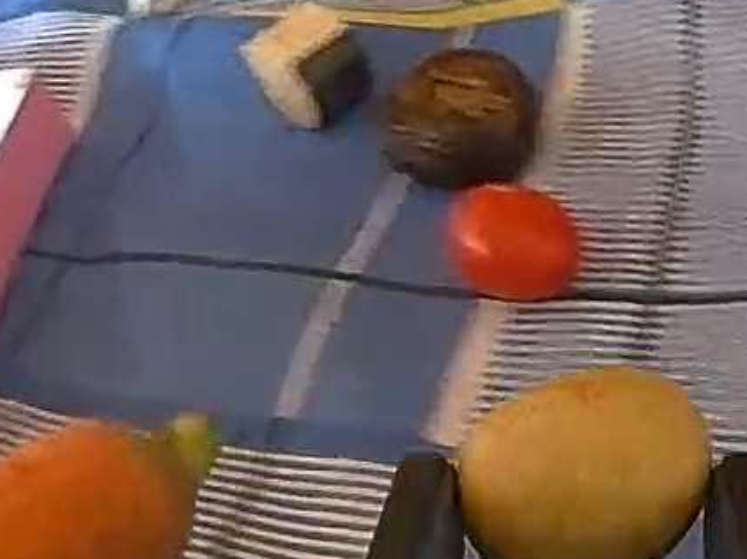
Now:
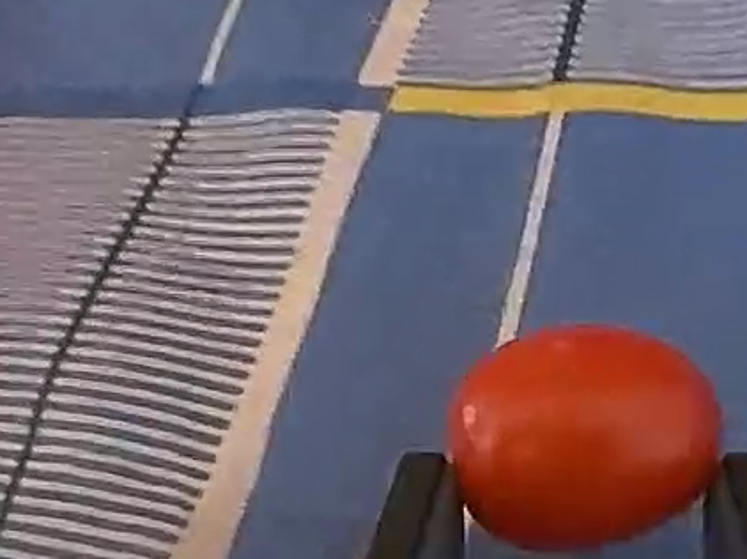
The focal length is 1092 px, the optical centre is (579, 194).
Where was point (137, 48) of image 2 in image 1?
[218, 368]
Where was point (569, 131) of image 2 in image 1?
hidden
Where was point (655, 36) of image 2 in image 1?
[709, 406]
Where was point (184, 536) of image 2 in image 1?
out of view
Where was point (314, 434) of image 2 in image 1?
out of view
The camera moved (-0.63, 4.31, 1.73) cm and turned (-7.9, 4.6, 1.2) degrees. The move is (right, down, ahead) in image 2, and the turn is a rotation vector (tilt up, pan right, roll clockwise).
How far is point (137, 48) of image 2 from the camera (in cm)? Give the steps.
Match in image 1: (218, 368)
Lens distortion: too large to triangulate
Estimated depth ≈ 23.1 cm
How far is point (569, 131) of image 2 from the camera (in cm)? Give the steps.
Match in image 1: hidden, so can't triangulate
Estimated depth ≈ 19.4 cm
